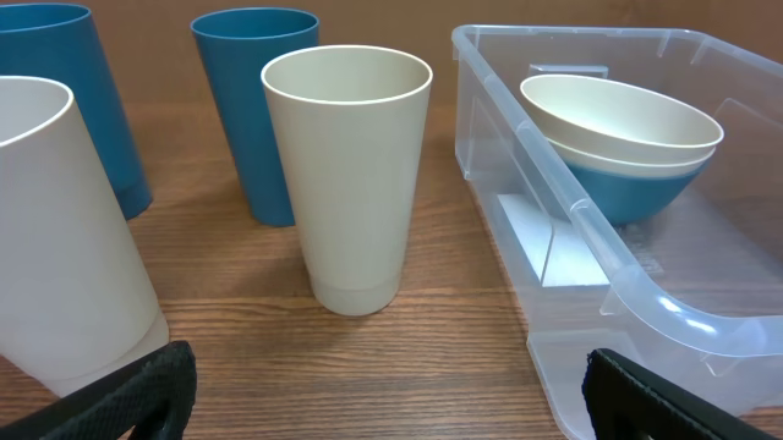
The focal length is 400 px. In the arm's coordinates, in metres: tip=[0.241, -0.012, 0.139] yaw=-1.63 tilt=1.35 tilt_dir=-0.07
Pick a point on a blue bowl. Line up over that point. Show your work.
Blue bowl: pixel (630, 194)
Where the gripper would land: below the picture
Error right in the picture ~ 0.195 m
Error up in the picture ~ 0.209 m
Picture right, in the arm's axes = (cos(yaw), sin(yaw)) = (cos(-1.63), sin(-1.63)) = (-0.059, -0.998)
Picture up, in the arm's axes = (-sin(yaw), cos(yaw)) = (0.998, -0.059)
Move = error right * picture right + error up * picture up = 0.195 * (-0.059, -0.998) + 0.209 * (0.998, -0.059) = (0.197, -0.207) m
Target = tip + move = (0.241, -0.012) + (0.197, -0.207) = (0.438, -0.219) m
Distance to move = sqrt(0.197**2 + (-0.207)**2) = 0.286 m
Lined up before the move (within 0.02 m)? 0.286 >= 0.02, so no
